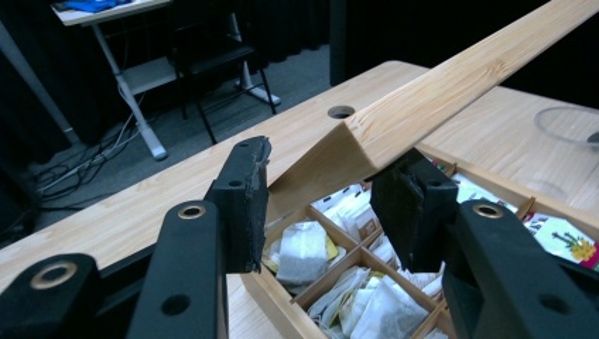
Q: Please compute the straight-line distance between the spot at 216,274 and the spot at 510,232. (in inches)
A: 2.4 inches
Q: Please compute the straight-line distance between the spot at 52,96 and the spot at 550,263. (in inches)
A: 88.6 inches
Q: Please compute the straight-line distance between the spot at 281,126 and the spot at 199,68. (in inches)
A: 47.9 inches
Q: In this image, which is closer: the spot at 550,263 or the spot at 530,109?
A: the spot at 550,263
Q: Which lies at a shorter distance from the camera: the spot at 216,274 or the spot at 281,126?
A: the spot at 216,274
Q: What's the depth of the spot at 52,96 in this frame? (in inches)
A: 67.9 inches
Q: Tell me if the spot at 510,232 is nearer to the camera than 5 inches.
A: yes
